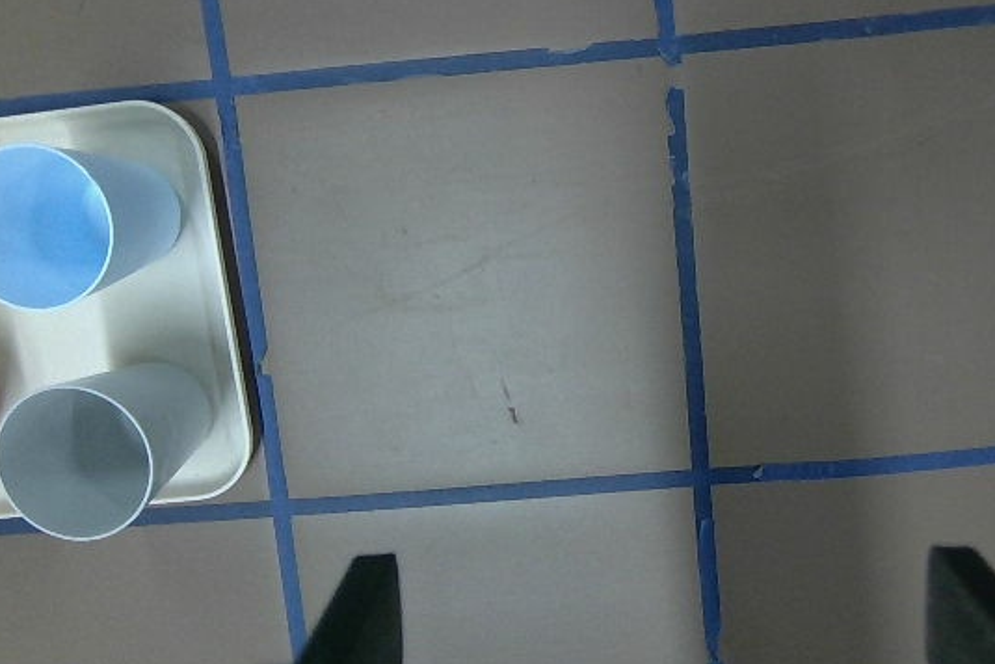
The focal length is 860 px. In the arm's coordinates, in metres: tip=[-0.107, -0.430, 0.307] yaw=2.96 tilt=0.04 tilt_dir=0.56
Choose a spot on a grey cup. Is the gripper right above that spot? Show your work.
Grey cup: at (93, 454)
Where the gripper would land: (632, 285)
Offset right in the image ≈ -0.295 m
Offset up in the image ≈ -0.088 m
Image right, in the arm's axes = (cos(yaw), sin(yaw)) = (cos(2.96), sin(2.96)) = (-0.984, 0.181)
Image up, in the arm's axes = (-sin(yaw), cos(yaw)) = (-0.181, -0.984)
Move = offset right × image right + offset up × image up = -0.295 × (-0.984, 0.181) + (-0.088) × (-0.181, -0.984) = (0.306, 0.033) m
Target = tip + move = (-0.107, -0.430) + (0.306, 0.033) = (0.199, -0.397) m
Length of the move = √(0.306² + 0.033²) = 0.308 m
Lined up (within 0.02 m)? 0.308 ≥ 0.02, so no
